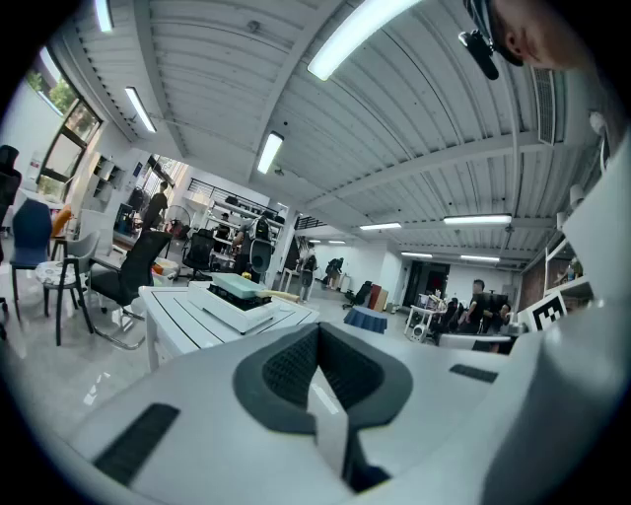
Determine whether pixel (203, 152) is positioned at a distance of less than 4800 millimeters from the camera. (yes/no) Yes.
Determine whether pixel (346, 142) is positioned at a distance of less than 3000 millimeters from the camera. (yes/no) Yes.
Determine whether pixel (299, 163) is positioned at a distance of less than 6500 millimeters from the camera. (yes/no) Yes.
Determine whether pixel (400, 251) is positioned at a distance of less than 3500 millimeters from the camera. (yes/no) No.
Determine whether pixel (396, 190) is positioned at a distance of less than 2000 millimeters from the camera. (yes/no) No.
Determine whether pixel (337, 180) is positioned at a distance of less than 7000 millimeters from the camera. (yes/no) Yes.
